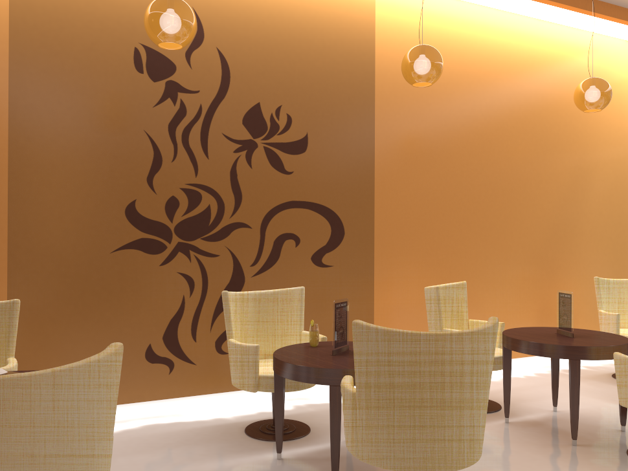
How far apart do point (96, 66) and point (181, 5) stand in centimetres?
146

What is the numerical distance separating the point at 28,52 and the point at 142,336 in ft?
7.46

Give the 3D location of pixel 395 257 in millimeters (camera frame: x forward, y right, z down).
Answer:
(5585, 789, 217)

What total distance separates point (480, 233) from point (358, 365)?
384 centimetres

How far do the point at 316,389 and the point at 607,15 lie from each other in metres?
5.09

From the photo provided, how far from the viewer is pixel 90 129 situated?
14.2 ft

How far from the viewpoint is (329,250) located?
17.3 feet

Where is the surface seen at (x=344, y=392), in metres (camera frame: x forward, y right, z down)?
(2.77, 0.15, 0.76)

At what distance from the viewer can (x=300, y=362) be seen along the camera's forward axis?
3.29 meters

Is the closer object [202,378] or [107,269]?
[107,269]

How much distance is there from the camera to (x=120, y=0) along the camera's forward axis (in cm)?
444

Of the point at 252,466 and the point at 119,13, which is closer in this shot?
the point at 252,466

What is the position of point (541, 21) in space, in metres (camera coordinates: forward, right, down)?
(6.49, 2.56, -2.41)

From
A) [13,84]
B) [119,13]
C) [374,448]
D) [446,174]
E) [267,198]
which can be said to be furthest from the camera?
[446,174]

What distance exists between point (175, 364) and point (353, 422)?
2321mm

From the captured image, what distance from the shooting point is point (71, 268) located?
4.27 meters

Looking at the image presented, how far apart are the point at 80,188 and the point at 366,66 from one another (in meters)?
2.82

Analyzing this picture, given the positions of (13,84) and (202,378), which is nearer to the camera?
(13,84)

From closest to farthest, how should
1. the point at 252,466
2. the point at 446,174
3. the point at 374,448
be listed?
the point at 374,448 < the point at 252,466 < the point at 446,174

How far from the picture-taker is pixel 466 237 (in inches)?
236

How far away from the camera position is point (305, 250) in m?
5.15

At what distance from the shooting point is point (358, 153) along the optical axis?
5407 mm

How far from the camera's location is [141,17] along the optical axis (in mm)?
4516
